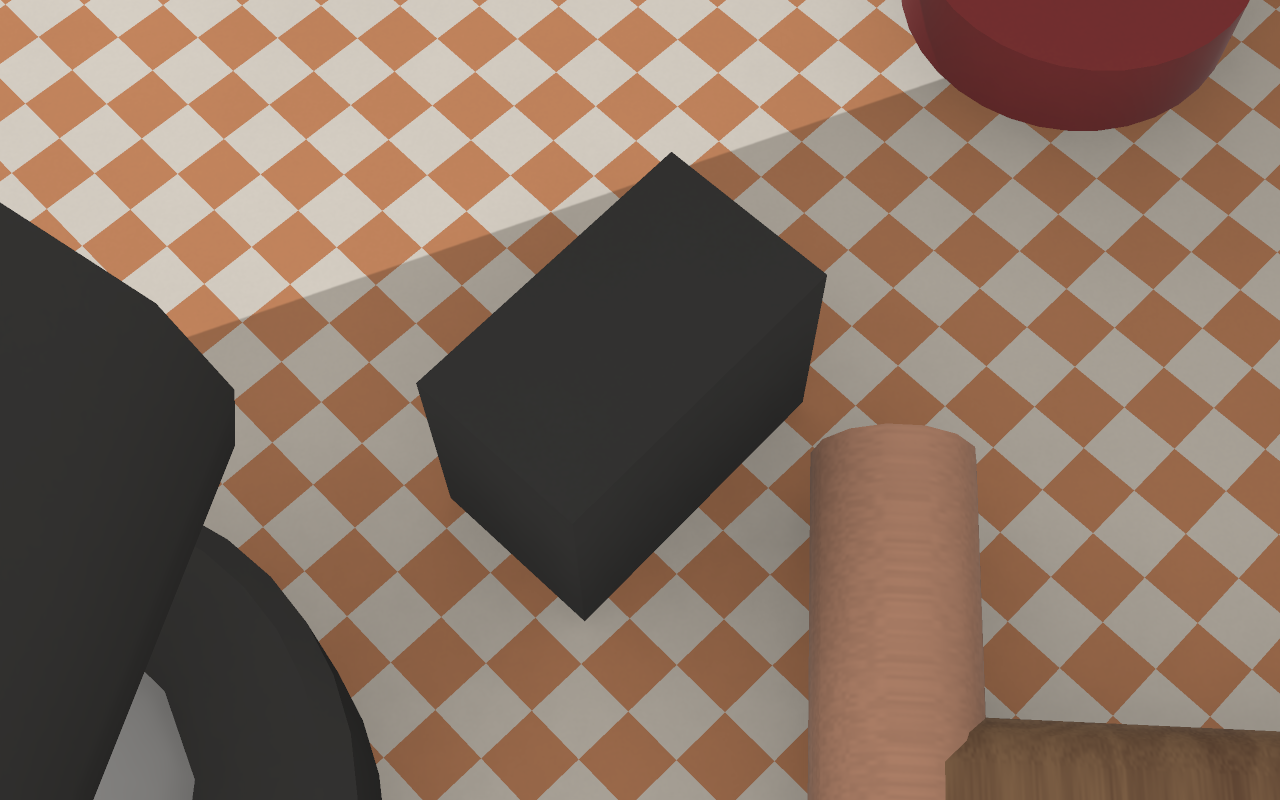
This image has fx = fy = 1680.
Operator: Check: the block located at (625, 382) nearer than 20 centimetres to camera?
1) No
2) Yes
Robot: 1) No
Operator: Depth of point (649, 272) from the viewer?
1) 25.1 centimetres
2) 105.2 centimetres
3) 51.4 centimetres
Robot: 1) 25.1 centimetres
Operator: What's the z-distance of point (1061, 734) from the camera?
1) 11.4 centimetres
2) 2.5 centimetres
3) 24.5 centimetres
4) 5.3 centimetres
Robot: 3) 24.5 centimetres
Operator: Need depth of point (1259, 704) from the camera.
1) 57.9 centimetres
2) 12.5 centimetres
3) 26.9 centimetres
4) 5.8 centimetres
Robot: 3) 26.9 centimetres
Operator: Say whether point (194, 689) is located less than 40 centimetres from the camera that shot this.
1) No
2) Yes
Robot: 2) Yes
